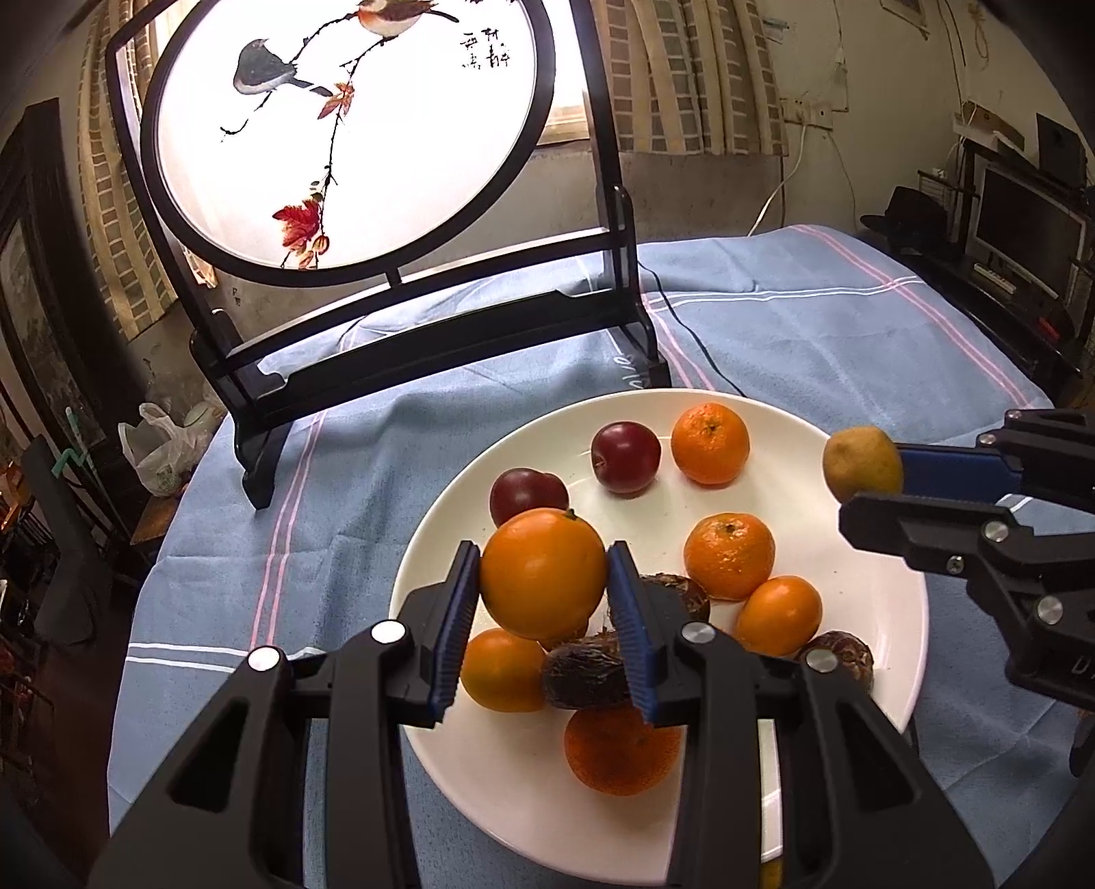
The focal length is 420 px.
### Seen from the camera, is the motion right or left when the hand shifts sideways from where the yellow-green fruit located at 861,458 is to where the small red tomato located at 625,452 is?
left

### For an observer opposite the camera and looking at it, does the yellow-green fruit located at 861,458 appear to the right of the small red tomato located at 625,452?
no

